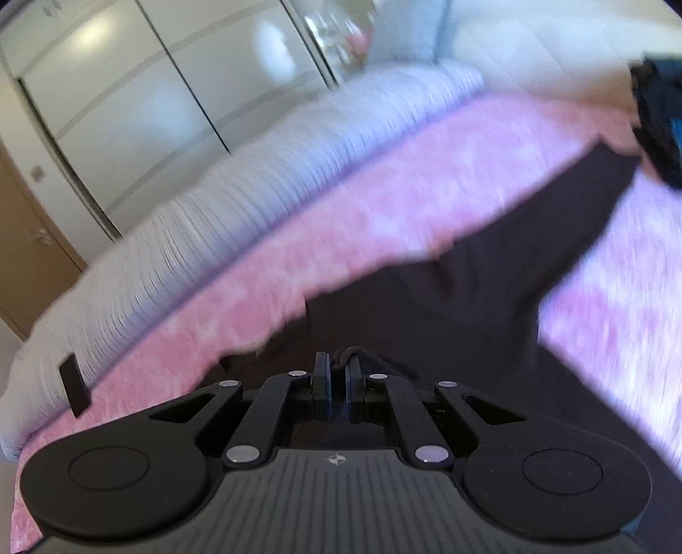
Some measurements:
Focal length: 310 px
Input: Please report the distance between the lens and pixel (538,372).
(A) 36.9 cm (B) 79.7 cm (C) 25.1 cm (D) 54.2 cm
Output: (C)
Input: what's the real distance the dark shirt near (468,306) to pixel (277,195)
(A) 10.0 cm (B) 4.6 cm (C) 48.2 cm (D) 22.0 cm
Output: (C)
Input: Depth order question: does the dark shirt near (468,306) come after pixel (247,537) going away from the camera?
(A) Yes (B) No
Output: (A)
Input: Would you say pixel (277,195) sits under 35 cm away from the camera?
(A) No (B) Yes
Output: (A)
